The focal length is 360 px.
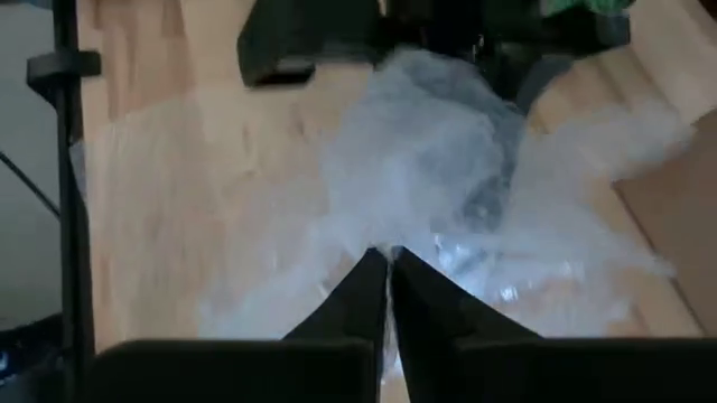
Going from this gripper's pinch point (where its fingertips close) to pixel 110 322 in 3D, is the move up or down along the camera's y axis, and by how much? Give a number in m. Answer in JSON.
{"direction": "down", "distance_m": 0.067}

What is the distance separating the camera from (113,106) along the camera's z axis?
0.314 m

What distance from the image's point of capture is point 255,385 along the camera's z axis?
0.112 ft

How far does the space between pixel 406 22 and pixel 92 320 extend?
0.920 ft

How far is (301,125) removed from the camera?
328 mm

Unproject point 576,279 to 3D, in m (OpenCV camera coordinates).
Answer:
(0.181, 0.064, 0.296)

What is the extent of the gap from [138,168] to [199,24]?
0.163m

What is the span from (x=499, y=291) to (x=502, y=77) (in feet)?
0.617

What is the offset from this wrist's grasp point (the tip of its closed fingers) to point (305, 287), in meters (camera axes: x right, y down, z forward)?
(-0.049, 0.046, 0.165)

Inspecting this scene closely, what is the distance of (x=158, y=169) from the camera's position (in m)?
0.298

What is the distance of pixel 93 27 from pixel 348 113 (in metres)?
0.259

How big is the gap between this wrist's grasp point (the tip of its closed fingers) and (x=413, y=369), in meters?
0.035

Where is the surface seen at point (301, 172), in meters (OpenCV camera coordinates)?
(-0.047, -0.025, 0.310)

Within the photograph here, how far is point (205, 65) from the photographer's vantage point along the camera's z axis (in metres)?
0.340

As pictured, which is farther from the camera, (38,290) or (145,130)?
(145,130)

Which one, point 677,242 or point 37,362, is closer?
point 37,362

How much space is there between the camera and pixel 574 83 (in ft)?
1.250

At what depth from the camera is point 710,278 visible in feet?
0.877

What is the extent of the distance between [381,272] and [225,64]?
0.325 meters

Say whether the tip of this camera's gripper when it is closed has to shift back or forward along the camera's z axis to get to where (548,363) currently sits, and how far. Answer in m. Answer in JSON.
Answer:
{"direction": "back", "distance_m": 0.074}

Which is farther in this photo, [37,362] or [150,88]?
[150,88]

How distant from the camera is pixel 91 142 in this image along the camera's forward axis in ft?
0.986

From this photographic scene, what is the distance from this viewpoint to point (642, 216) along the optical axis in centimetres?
30.5

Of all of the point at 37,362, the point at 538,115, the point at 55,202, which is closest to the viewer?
the point at 37,362

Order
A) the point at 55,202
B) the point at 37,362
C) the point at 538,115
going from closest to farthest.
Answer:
1. the point at 37,362
2. the point at 55,202
3. the point at 538,115

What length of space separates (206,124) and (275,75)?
8.44 inches

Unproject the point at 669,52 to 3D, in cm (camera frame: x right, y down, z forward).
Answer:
(35.8, -17.2, 41.1)
